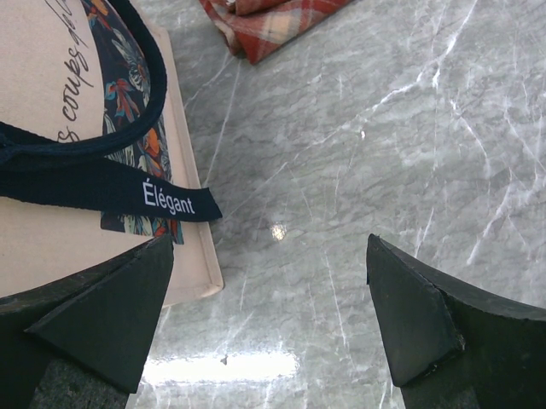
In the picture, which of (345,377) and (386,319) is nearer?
(386,319)

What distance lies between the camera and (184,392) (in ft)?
1.103

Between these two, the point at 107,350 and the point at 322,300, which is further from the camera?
the point at 322,300

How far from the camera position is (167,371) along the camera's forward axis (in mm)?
344

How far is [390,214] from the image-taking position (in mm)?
323

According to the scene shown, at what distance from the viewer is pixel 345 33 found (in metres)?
0.373

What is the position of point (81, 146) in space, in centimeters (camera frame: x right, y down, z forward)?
(-10.8, -3.1, 18.2)

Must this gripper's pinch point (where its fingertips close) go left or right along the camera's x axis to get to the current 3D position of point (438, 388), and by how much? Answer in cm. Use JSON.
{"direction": "right", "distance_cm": 4.5}

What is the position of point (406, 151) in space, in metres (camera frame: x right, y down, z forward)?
(0.126, -0.051, 0.331)

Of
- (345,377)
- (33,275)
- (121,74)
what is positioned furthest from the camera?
(345,377)

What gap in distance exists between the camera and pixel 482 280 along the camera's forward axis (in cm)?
29.3

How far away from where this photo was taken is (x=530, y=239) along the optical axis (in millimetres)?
291

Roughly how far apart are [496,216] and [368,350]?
0.552ft

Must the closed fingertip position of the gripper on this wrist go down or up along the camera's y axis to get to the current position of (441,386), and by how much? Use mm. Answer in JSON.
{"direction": "down", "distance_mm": 26}

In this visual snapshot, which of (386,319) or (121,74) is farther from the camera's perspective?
(121,74)

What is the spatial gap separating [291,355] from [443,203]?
203 millimetres

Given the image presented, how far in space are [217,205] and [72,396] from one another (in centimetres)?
28.5

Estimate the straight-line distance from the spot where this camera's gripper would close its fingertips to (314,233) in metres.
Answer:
0.192

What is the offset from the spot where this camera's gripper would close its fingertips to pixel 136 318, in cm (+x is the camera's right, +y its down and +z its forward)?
(-4.3, 2.1, -3.6)

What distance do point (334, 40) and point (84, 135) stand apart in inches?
11.16

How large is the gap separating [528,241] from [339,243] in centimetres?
16.4

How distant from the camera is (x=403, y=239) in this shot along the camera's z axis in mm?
315

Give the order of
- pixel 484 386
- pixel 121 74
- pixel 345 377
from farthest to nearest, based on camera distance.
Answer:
pixel 345 377
pixel 121 74
pixel 484 386

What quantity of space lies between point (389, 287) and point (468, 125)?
271 mm

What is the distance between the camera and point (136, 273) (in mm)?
112

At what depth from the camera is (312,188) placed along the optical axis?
0.346 m

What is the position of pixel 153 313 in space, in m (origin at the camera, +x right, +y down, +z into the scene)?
(-0.048, 0.042, 0.128)
